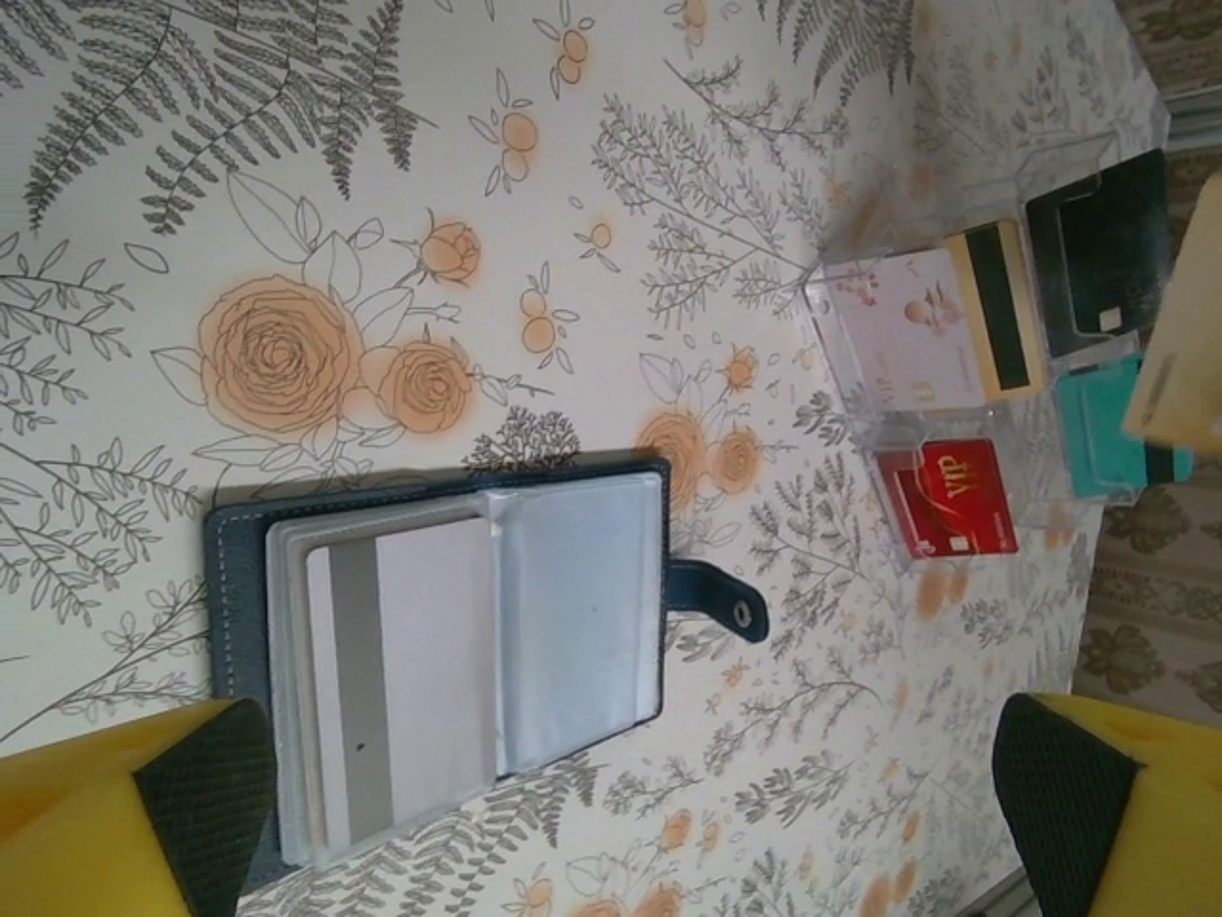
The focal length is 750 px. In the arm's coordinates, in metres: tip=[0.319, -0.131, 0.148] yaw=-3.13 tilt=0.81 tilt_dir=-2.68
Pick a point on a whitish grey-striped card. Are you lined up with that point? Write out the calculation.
Whitish grey-striped card: at (373, 690)
Spot straight below the gripper: (287, 556)
Error right in the image ≈ 0.020 m
Error up in the image ≈ -0.042 m
Image right, in the arm's axes = (cos(yaw), sin(yaw)) = (cos(-3.13), sin(-3.13)) = (-1.000, -0.012)
Image up, in the arm's axes = (-sin(yaw), cos(yaw)) = (0.012, -1.000)
Move = error right × image right + error up × image up = 0.020 × (-1.000, -0.012) + (-0.042) × (0.012, -1.000) = (-0.021, 0.042) m
Target = tip + move = (0.319, -0.131) + (-0.021, 0.042) = (0.298, -0.089) m
Distance to move = √((-0.021)² + 0.042²) = 0.047 m
Lined up (within 0.02 m)? 0.047 ≥ 0.02, so no
